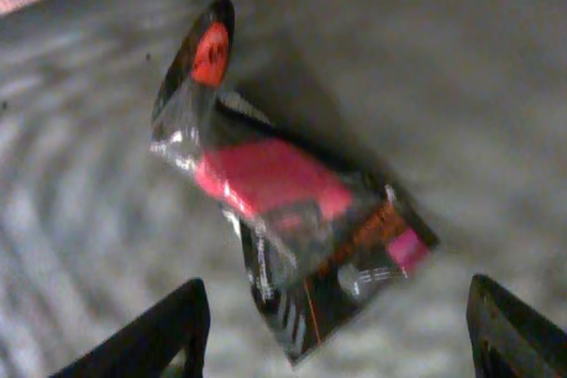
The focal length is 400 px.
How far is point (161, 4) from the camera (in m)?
0.157
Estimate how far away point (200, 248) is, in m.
0.181
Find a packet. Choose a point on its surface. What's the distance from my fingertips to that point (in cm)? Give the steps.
Where the fingertips would meet: at (336, 298), depth ≈ 9.5 cm
Packet: at (337, 240), depth ≈ 16.8 cm
Ahead = object depth - fingertip depth = 16.8 - 9.5 = 7.3 cm
Right of the fingertips ≈ 0.0 cm
Down from the fingertips ≈ 0.1 cm
Total distance = √(ahead² + right² + down²) = √(7.3² + 0.0² + 0.1²) = 7.3 cm
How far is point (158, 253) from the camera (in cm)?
18.1
